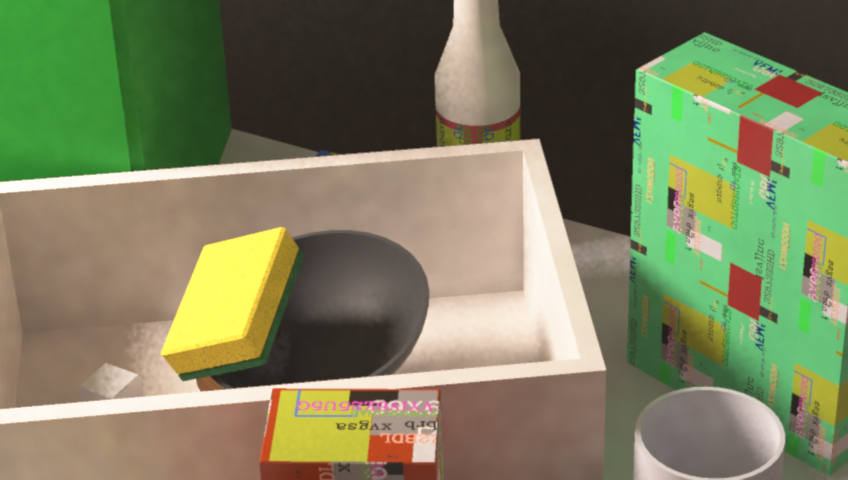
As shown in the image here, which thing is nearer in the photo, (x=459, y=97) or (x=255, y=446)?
(x=255, y=446)

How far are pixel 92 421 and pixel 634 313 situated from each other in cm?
38.4

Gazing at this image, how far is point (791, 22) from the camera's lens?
5.402 feet

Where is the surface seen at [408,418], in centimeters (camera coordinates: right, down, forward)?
(-0.8, 9.6, 109.6)

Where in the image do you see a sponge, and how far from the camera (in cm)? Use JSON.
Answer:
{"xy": [233, 305], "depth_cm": 125.9}

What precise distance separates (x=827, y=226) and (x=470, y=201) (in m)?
0.296

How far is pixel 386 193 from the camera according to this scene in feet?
4.578

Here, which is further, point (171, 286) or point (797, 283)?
point (171, 286)

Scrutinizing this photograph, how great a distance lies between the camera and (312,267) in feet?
4.454

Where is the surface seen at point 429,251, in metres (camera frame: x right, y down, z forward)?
(0.004, 0.008, 1.426)

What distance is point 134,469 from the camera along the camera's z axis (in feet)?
3.903

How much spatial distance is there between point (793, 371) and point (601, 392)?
0.474 ft

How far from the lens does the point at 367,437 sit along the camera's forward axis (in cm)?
108.3

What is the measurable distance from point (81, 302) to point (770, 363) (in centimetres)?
47.8

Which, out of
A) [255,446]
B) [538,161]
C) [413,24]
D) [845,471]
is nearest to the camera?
[255,446]

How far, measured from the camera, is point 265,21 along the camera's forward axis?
1.925 metres

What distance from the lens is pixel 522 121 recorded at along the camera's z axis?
1835mm

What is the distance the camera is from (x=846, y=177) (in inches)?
45.84
